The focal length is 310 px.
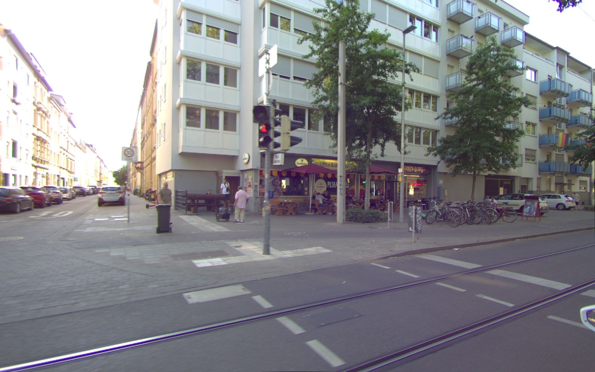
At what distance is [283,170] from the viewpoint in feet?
61.4

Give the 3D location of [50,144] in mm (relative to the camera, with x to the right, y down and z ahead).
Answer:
(-37445, -6293, 45893)

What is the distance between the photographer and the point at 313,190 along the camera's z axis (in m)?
19.1

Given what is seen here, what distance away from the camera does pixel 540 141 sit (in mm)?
32669

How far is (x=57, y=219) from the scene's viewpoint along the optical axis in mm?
12935

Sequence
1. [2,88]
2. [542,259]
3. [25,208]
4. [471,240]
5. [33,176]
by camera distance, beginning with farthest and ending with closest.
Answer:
[33,176], [2,88], [25,208], [471,240], [542,259]

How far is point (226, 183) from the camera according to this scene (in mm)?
17981

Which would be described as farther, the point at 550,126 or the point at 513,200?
the point at 550,126

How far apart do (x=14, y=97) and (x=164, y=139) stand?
69.2ft

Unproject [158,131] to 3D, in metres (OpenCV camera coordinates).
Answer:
(-11.50, -4.45, 24.80)

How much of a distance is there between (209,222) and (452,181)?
70.0 ft

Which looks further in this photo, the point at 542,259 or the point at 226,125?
the point at 226,125

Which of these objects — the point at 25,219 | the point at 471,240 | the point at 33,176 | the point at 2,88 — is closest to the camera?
the point at 471,240

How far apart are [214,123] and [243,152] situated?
275 cm

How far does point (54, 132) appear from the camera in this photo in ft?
162

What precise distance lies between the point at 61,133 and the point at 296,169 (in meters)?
56.4

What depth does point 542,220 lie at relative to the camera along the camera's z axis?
634 inches

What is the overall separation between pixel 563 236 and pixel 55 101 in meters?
67.4

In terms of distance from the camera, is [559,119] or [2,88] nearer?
[2,88]

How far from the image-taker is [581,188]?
39609 millimetres

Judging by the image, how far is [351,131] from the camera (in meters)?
16.0

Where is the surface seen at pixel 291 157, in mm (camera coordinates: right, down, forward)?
(-528, -1877, 19049)

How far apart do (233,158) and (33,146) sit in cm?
3345
